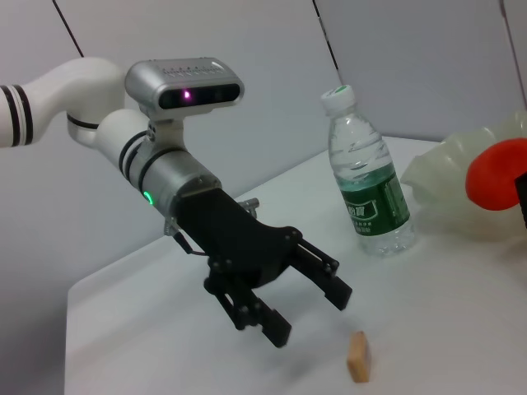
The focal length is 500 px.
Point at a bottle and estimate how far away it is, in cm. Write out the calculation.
Position in the image: (359, 154)
Endpoints: (335, 90), (394, 252)
Span in the image = sqrt((394 - 335)^2 + (252 - 90)^2) = 172 px
Real span: about 18.1 cm
Distance = focal length * real span / span in the image = 500 * 18.1 / 172 = 52.6 cm
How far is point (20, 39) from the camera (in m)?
0.75
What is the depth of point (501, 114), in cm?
64.2
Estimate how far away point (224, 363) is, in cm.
47.1
